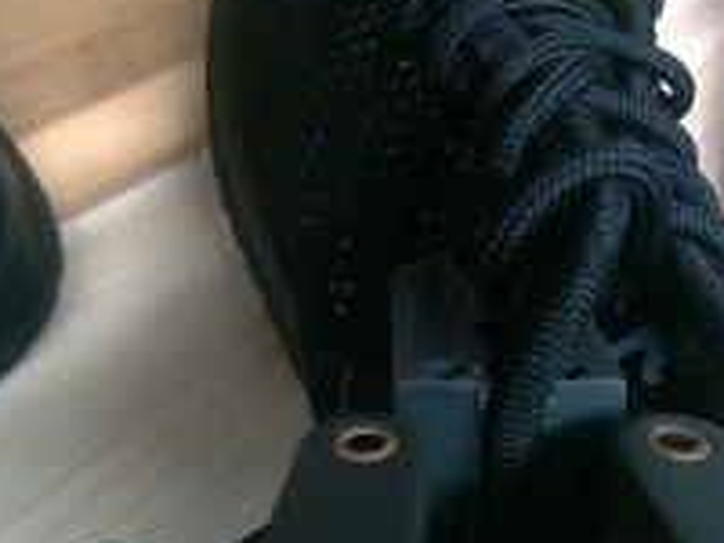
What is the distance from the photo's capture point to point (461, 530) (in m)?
0.082

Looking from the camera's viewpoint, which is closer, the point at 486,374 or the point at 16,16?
the point at 486,374

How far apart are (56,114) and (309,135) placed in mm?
100

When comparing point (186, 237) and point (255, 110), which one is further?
point (186, 237)

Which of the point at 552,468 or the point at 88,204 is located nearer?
the point at 552,468

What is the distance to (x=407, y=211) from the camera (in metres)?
0.122

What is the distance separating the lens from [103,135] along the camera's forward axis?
8.04 inches

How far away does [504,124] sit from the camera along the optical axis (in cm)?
9.8

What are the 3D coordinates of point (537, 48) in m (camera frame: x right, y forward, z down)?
(0.023, 0.104, -0.029)

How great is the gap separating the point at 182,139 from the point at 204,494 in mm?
91

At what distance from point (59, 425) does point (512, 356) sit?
0.138 m

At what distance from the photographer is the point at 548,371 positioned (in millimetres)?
80

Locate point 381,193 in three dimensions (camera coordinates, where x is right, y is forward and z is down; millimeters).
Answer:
(3, 125, -12)

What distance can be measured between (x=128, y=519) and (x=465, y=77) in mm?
130

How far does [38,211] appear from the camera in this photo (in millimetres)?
177

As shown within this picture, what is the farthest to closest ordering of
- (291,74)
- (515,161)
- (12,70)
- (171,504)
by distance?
(12,70) > (171,504) > (291,74) > (515,161)

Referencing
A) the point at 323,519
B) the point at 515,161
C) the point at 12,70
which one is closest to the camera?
the point at 323,519

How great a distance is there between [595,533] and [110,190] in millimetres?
162

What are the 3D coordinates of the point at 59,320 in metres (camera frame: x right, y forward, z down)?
(-0.073, 0.195, 0.012)

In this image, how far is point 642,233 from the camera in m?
0.094

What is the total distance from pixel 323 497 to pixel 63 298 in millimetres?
149

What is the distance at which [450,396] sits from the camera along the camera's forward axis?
7.9 cm

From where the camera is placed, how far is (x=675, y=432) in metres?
0.074
